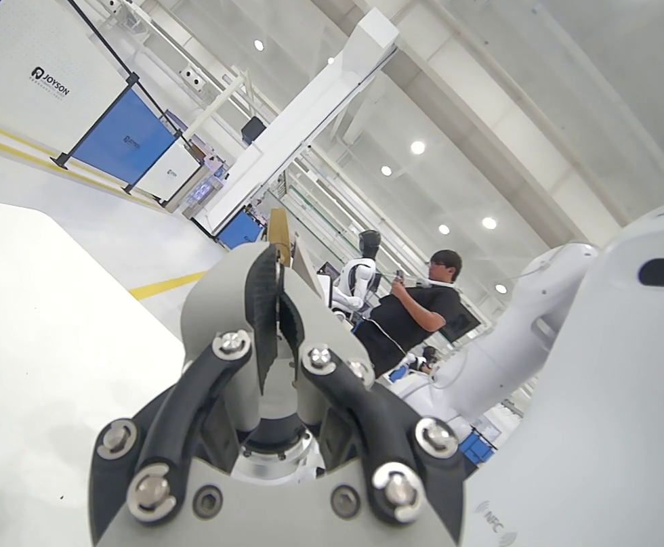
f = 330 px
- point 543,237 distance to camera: 519cm
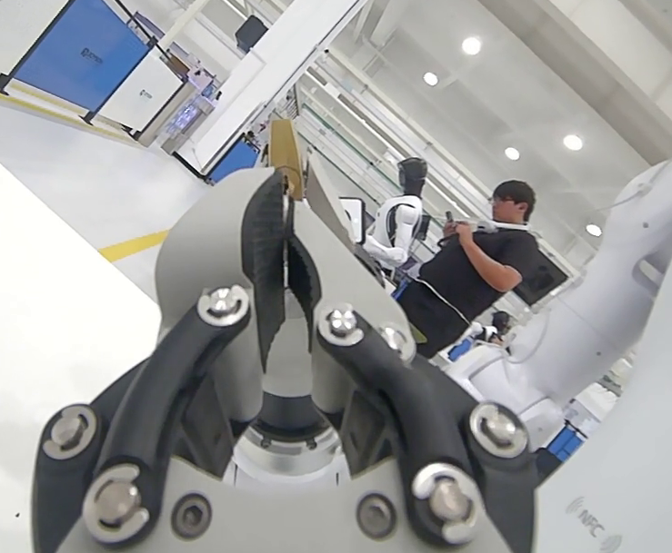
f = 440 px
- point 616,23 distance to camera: 348cm
